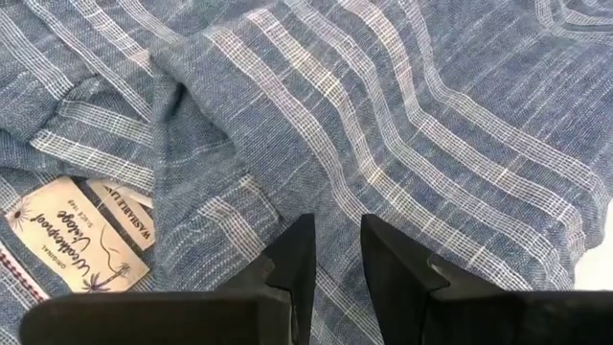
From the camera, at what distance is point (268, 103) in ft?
0.377

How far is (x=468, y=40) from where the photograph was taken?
0.514 feet

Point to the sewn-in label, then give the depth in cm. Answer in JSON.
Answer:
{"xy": [87, 241], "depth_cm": 11.6}

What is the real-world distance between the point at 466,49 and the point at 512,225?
9.2 cm

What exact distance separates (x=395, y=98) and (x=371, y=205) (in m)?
0.050

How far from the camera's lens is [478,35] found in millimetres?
158

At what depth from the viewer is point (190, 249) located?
105 millimetres

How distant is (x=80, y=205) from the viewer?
119 mm

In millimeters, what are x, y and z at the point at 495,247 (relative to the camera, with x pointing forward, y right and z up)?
(112, 68, -26)

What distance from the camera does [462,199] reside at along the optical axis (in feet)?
0.413

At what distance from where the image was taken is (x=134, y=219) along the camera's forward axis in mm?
121

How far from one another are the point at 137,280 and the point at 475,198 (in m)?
0.135

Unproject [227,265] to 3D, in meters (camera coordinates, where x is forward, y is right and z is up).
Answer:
(0.106, -0.028, -0.031)

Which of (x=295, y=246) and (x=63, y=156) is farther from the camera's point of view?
(x=63, y=156)

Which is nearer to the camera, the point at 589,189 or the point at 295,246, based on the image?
the point at 295,246

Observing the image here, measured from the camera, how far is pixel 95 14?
13.2 centimetres

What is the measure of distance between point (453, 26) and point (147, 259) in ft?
0.579
